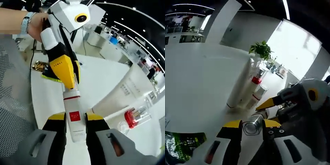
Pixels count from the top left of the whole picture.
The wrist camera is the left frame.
<question>The white bottle at pixel (75, 126) to the spot at pixel (104, 76), how far (m)? Just the number.</question>
<answer>0.346</answer>
<question>Checking: how far is the spot at pixel (130, 60) from my camera right now (m)? Just the number.</question>
<answer>2.019</answer>
<question>What's the camera depth reading for the white table at pixel (106, 77) (m)? Just the number.</question>
<answer>0.402</answer>
<question>Check whether the distance from the camera to the white bottle at pixel (75, 126) exceeds 0.2 m.</question>
<answer>Nope</answer>
<question>Need to know the nearer one: the spot at pixel (72, 95) or the spot at pixel (104, 98).</question>
<answer>spot at pixel (72, 95)</answer>
